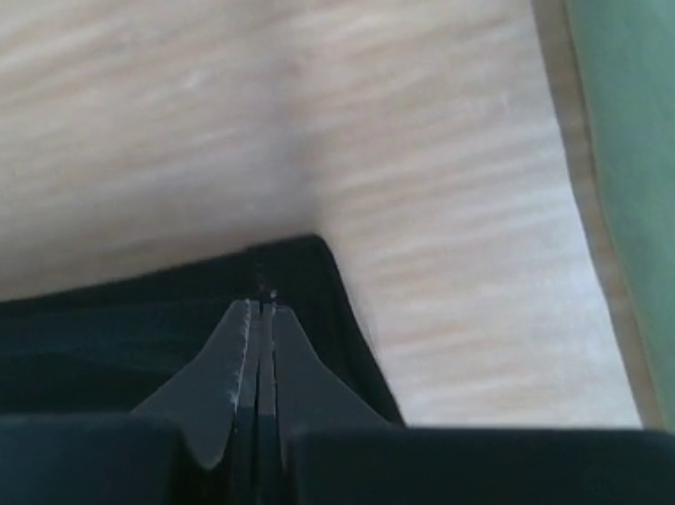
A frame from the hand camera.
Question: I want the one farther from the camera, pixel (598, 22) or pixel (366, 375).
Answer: pixel (366, 375)

